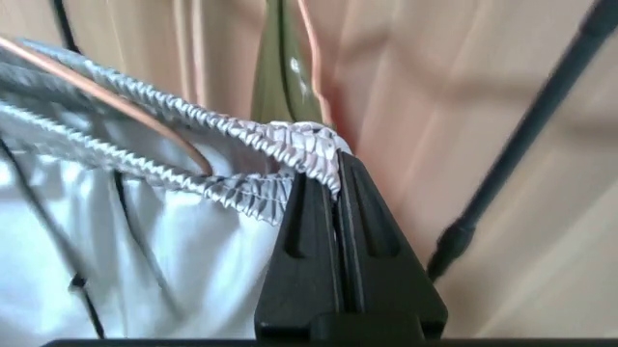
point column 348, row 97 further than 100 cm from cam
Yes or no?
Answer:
no
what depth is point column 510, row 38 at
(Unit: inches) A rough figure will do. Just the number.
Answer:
15
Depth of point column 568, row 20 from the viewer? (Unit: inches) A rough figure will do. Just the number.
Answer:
14
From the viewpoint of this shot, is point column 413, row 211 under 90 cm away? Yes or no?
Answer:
yes
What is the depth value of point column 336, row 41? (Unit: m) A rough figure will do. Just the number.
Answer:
0.45
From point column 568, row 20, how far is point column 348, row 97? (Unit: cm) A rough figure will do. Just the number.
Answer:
28
